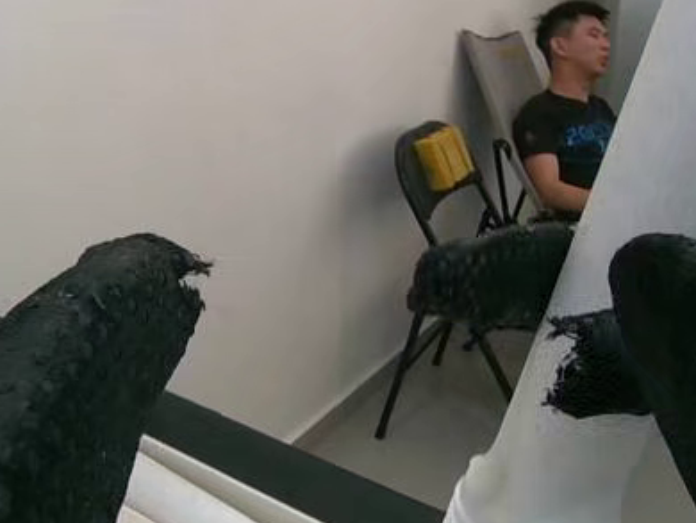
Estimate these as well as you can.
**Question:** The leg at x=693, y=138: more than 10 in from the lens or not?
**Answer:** No

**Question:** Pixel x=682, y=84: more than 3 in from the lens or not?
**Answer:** Yes

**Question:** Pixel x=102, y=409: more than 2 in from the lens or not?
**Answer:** Yes

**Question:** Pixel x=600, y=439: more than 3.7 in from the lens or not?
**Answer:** Yes

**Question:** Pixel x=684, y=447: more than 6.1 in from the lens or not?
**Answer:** No

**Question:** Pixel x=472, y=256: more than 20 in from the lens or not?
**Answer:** No

